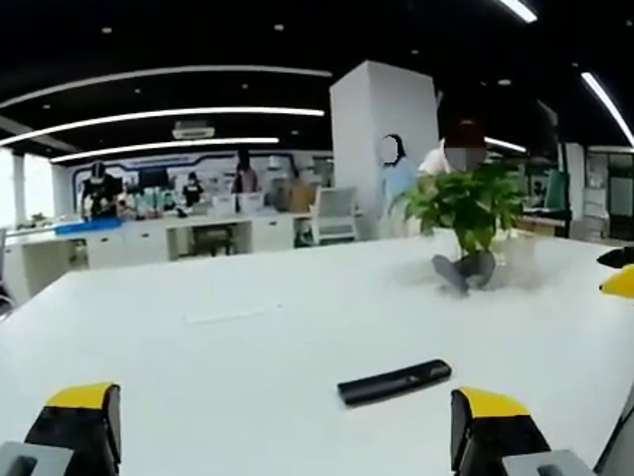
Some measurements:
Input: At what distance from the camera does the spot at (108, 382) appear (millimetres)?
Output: Looking through the camera, the spot at (108, 382) is about 316 millimeters away.
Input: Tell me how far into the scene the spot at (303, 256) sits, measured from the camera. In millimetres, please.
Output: From the lens, the spot at (303, 256) is about 1097 millimeters away.
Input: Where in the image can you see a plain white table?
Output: (216, 357)
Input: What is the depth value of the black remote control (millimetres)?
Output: The z-distance from the camera to the black remote control is 337 millimeters.
